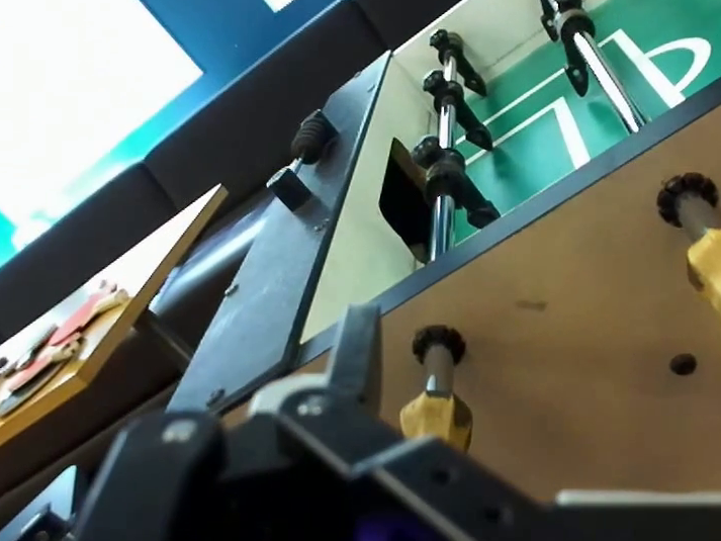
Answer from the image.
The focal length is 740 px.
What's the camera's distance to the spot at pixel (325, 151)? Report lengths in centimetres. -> 81.0 cm
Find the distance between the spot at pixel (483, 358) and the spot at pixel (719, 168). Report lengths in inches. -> 6.2 in
